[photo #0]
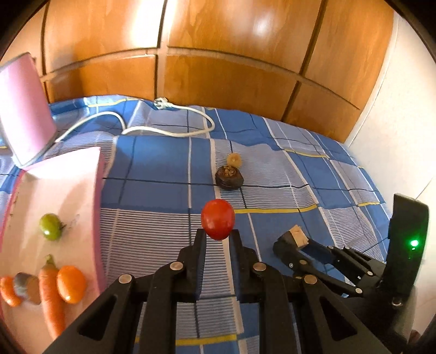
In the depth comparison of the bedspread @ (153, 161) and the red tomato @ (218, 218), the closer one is the red tomato.
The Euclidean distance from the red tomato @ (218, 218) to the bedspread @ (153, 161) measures 0.18 meters.
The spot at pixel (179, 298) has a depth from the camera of 0.06 meters.
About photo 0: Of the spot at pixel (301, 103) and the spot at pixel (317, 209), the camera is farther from the spot at pixel (301, 103).
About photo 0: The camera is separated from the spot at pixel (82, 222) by 0.16 meters.
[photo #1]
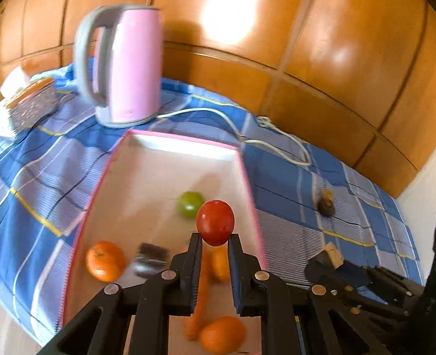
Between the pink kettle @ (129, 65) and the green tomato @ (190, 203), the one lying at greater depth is the pink kettle.
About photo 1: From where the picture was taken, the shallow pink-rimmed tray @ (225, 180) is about 0.29 meters away.
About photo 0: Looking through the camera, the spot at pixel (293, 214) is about 0.24 meters away.
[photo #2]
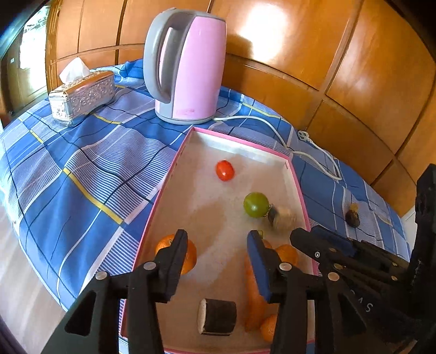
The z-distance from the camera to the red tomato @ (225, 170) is 0.23 meters.
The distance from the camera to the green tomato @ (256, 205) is 0.20 meters.
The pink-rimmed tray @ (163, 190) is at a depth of 0.18 meters.
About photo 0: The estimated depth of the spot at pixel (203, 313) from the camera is 0.13 meters.
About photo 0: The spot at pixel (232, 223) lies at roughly 0.12 meters from the camera.
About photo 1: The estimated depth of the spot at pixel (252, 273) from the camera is 0.08 meters.
